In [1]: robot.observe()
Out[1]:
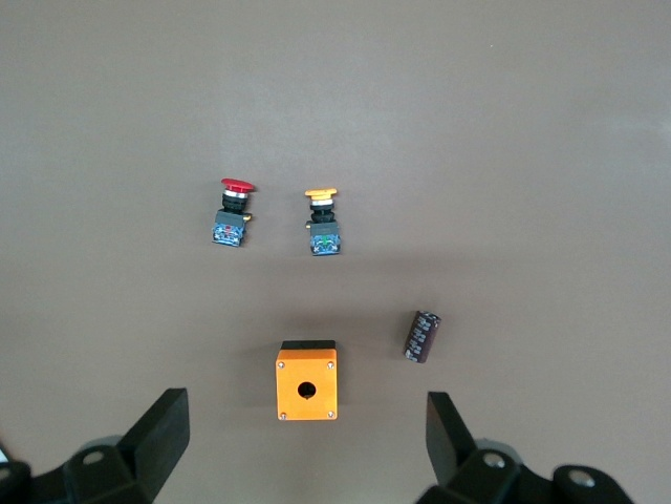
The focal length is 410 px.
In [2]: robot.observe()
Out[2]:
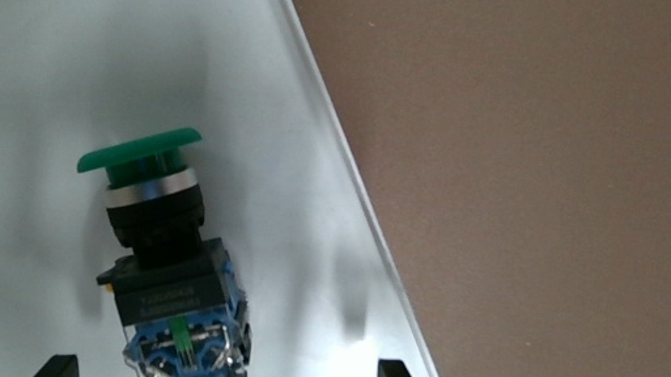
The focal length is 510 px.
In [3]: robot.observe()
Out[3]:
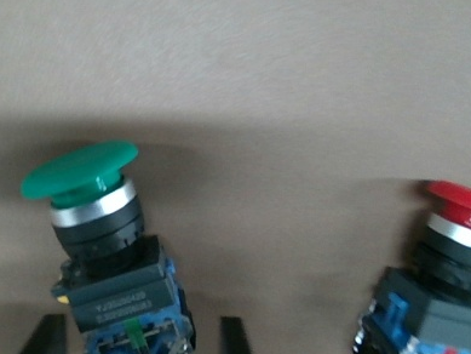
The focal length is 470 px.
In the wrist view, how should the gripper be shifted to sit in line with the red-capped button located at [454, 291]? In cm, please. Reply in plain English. 11.0 centimeters right and 1.7 centimeters up.
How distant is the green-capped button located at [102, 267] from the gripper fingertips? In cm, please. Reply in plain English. Distance is 3.5 centimeters.
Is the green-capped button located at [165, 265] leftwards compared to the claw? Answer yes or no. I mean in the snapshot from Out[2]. yes
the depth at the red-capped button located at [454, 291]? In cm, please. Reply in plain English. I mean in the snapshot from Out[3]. I'd say 16.5 centimeters.
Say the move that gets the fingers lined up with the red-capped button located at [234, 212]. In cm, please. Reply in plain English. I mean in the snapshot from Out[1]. It needs 11.2 centimeters left and 7.1 centimeters up.
